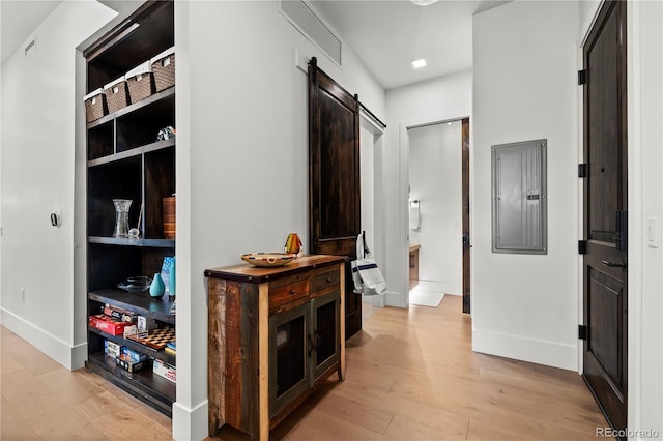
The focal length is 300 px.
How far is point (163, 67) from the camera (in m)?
1.77
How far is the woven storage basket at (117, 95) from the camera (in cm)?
208.2
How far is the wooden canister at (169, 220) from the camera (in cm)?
185.1
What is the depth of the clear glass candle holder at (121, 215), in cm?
227.1
